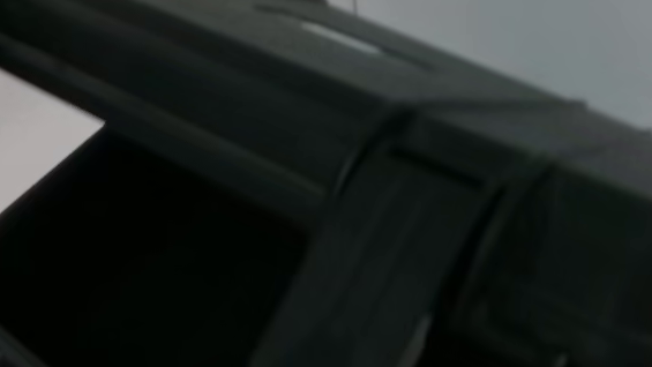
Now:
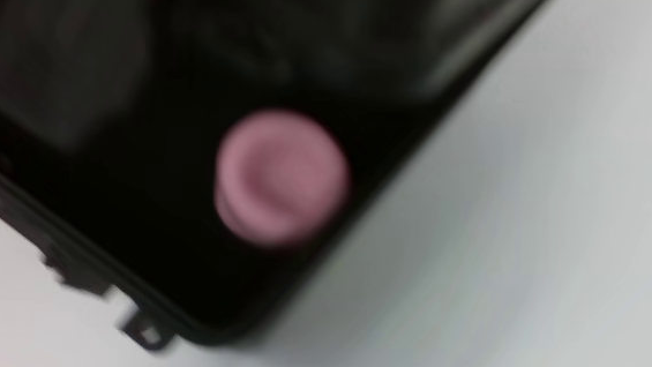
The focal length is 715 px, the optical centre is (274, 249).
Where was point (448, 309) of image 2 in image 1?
out of view
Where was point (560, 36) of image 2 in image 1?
out of view
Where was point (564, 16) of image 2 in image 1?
out of view
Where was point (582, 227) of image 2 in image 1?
out of view
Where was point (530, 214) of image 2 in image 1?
out of view
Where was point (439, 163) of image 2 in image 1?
out of view
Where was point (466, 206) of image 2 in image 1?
out of view
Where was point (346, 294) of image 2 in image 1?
out of view
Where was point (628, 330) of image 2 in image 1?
out of view
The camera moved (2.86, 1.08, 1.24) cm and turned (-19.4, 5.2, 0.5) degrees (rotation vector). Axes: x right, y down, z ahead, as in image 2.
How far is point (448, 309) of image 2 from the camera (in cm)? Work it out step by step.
Same point in image 1: out of view, so can't triangulate
Depth by eye ~ 33.3 cm
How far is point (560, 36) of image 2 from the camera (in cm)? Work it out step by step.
Same point in image 1: out of view, so can't triangulate
Depth by eye ~ 34.9 cm
